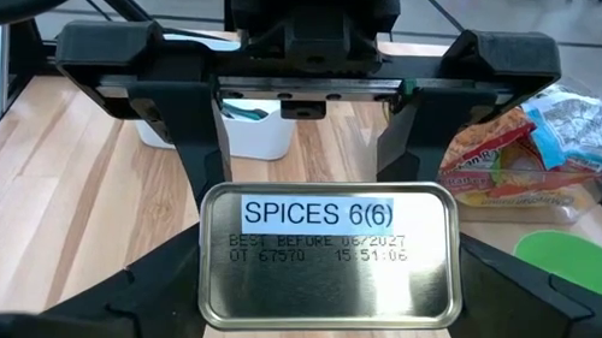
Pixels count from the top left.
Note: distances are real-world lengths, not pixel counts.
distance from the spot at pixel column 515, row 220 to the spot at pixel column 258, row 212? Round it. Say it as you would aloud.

Forty-four centimetres.

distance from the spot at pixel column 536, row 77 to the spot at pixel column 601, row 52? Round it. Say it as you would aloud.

Three hundred ninety-one centimetres.

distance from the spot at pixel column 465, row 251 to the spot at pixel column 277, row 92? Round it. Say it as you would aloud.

Ten centimetres.

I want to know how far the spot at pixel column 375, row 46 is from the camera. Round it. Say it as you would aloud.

Fifteen centimetres.

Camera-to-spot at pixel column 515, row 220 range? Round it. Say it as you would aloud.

Forty-four centimetres.

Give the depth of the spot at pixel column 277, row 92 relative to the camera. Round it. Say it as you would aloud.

Sixteen centimetres.

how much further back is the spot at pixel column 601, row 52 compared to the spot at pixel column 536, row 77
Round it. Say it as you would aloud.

Three hundred four centimetres.

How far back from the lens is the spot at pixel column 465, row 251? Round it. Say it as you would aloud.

Nine centimetres.

